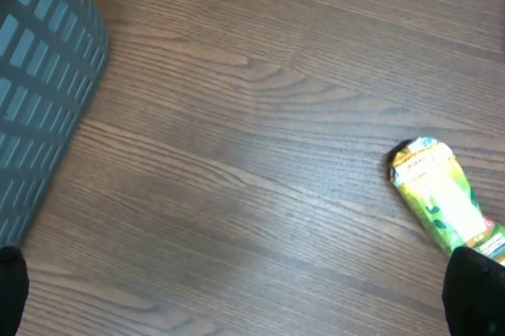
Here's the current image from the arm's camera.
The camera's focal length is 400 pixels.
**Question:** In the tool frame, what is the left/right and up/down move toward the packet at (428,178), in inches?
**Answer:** right by 7.8 inches and down by 5.6 inches

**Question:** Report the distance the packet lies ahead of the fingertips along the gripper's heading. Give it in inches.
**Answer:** roughly 10.2 inches

